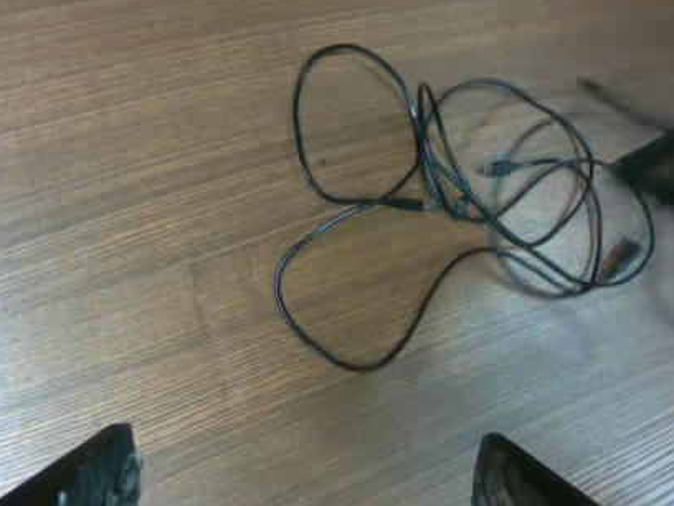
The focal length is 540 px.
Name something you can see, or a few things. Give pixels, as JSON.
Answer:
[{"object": "cables", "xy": [448, 195]}]

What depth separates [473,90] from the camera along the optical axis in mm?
427

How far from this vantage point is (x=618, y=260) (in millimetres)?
444

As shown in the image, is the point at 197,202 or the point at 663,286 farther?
the point at 663,286

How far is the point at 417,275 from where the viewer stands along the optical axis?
1.260 feet

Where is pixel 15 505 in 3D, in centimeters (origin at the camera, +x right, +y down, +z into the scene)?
(-3.9, 3.0, 6.1)

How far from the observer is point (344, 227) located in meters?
0.372

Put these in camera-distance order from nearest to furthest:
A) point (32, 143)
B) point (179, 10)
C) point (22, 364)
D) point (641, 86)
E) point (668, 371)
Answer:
point (22, 364) < point (32, 143) < point (179, 10) < point (668, 371) < point (641, 86)

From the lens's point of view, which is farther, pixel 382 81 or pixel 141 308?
pixel 382 81

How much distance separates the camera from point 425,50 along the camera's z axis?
418 mm

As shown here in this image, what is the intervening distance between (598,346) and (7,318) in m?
0.415

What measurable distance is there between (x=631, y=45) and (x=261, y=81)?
1.127 feet

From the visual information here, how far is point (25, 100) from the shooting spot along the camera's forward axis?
0.319 meters

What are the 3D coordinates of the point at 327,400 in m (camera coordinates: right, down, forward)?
(-0.006, 0.097, 0.348)

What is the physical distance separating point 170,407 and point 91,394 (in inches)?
1.82

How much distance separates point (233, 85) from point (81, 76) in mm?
96

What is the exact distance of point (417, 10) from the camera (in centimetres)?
42.2

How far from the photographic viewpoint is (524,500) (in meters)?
0.075
